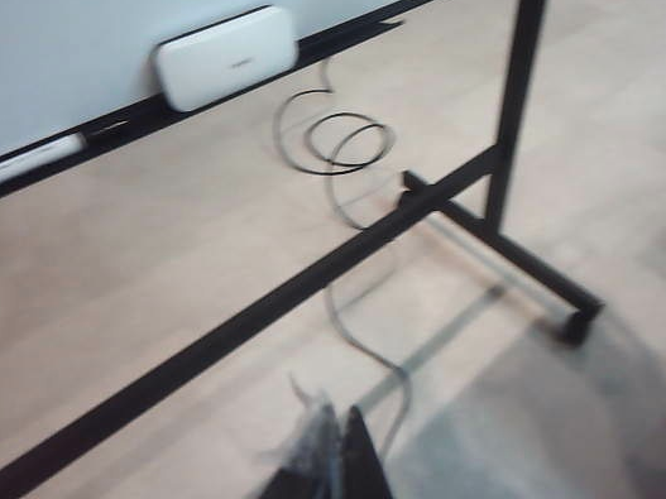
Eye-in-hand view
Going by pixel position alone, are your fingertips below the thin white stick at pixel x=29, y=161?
yes
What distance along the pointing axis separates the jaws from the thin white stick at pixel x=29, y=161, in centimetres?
around 33.6 cm
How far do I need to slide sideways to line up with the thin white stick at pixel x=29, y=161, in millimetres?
275 mm to the left
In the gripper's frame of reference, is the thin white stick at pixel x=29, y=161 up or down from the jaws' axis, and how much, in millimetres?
112 mm down
